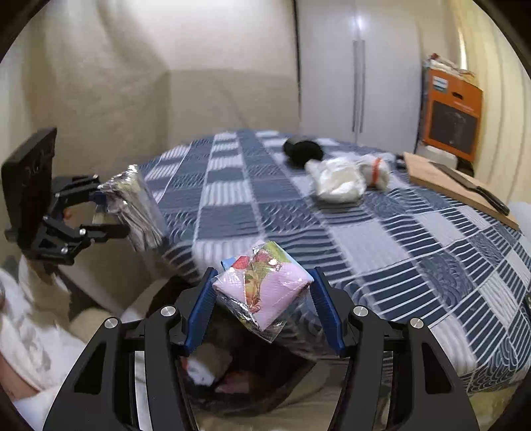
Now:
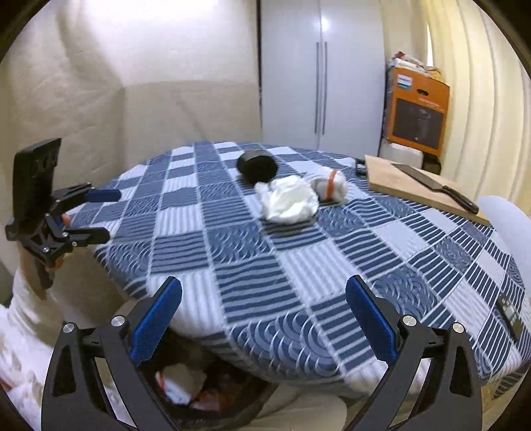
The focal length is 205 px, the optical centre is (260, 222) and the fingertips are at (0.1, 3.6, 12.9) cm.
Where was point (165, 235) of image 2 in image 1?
[212, 206]
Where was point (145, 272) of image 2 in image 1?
[191, 236]
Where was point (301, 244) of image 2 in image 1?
[350, 221]
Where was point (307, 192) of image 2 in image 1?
[354, 175]
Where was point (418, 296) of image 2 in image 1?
[458, 280]
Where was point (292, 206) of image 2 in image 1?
[341, 185]
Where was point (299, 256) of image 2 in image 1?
[348, 231]
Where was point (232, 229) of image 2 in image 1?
[282, 204]
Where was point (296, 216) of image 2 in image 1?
[345, 195]
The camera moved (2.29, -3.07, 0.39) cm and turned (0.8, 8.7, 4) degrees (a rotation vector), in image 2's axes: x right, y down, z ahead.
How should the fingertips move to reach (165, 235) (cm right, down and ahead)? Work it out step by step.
Same point in image 1: (212, 206)
Lens distortion: too large to triangulate
Depth by eye ≈ 26.1 cm
Right of the camera ≈ -13.1 cm
Down from the camera ≈ 1.9 cm
Offset = (right, down, depth) - fingertips = (-13.1, 1.9, 26.1) - (0.1, 3.6, 12.9) = (-13.2, -1.7, 13.2) cm
Is that point where the fingertips would close? no
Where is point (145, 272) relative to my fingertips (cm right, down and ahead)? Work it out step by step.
Same point in image 1: (191, 236)
Lens distortion: too large to triangulate
Depth by eye ≈ 20.5 cm
Right of the camera ≈ -13.2 cm
Down from the camera ≈ 5.8 cm
Offset = (right, down, depth) - fingertips = (-13.2, 5.8, 20.5) - (0.1, 3.6, 12.9) = (-13.3, 2.2, 7.6) cm
Is that point where the fingertips would close? no
